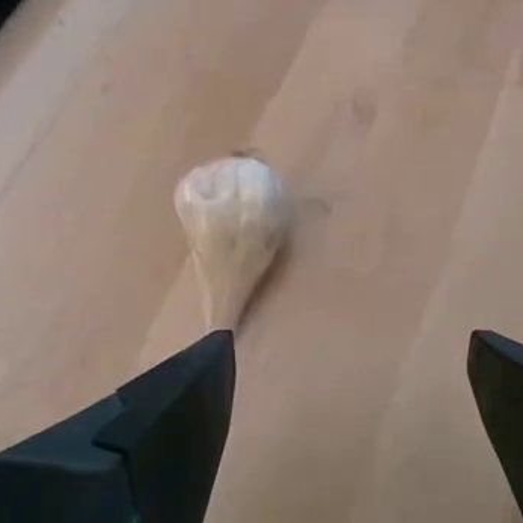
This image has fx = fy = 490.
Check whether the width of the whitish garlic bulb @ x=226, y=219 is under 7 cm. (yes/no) yes
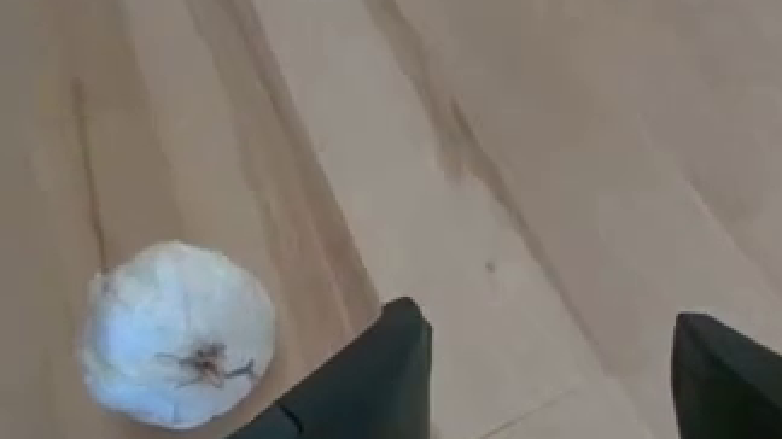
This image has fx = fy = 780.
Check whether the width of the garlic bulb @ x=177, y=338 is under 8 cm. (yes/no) yes
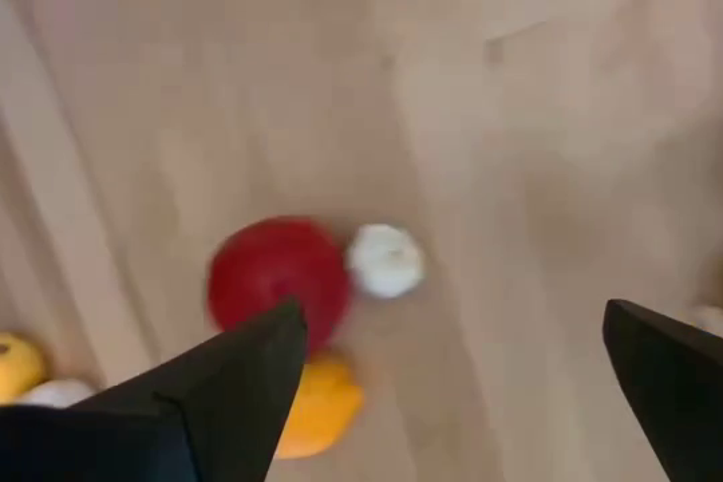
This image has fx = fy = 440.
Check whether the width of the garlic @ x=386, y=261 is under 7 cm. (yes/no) yes
